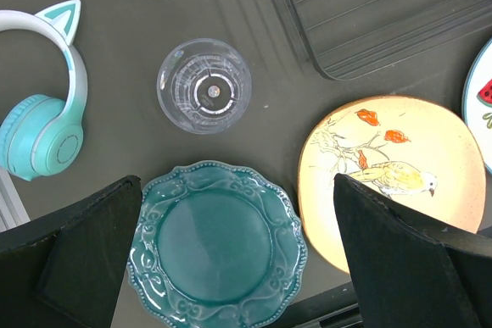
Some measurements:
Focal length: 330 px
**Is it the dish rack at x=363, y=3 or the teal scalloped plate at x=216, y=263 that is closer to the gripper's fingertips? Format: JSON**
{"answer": "teal scalloped plate"}

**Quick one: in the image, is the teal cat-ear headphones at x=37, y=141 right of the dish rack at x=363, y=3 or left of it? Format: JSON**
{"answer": "left"}

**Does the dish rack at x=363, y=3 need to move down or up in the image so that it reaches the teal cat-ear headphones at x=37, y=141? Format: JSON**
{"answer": "down"}

